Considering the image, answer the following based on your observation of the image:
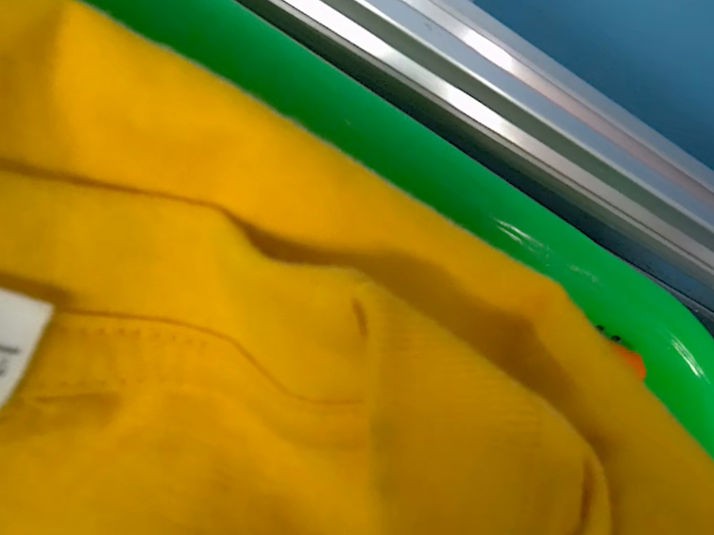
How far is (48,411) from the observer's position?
119 millimetres

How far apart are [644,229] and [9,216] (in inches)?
9.46

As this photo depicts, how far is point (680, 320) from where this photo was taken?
7.95 inches

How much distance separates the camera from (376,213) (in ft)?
0.356

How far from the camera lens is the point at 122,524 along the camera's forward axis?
11.5cm

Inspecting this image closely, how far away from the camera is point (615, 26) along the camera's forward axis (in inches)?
10.27

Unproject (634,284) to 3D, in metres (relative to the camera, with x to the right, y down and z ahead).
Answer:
(0.095, 0.005, 0.204)

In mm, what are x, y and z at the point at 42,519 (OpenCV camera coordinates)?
(-46, 37, 114)

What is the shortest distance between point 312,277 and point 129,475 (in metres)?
0.046

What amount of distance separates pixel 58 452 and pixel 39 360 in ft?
0.046

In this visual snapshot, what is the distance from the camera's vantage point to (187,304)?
0.399 feet

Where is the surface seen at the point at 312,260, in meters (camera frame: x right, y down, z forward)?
(-0.006, -0.001, 0.113)

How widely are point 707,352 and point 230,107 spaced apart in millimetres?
171

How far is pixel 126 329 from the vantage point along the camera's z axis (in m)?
0.123

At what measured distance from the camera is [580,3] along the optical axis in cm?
26.2

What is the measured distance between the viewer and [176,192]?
0.120 m
